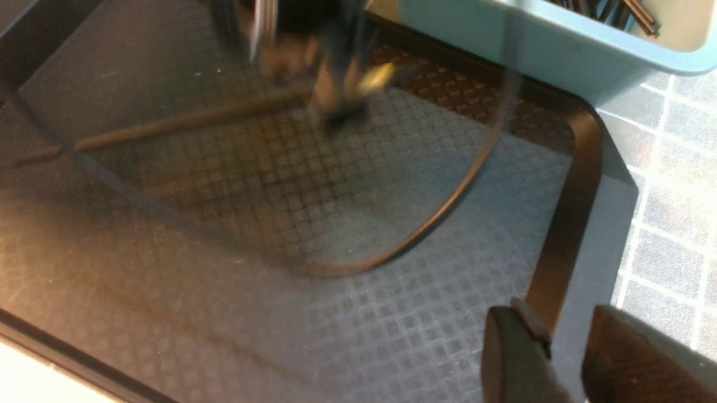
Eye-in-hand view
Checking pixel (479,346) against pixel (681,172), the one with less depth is pixel (479,346).
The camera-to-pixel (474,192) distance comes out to 34.6 cm.
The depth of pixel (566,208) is 33.9 cm.
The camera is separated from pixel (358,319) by 30.6 cm.
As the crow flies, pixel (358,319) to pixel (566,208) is 15.6 cm.
